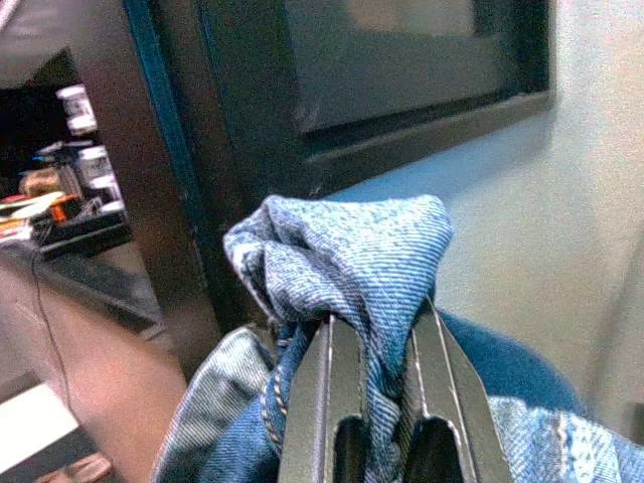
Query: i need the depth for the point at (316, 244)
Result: Close to 0.092 metres.
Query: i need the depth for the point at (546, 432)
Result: Close to 0.082 metres.
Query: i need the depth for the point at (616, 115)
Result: Close to 0.510 metres.
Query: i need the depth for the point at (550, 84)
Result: Close to 0.520 metres.
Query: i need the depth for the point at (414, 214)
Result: Close to 0.093 metres.
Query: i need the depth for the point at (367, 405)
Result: Close to 0.068 metres.
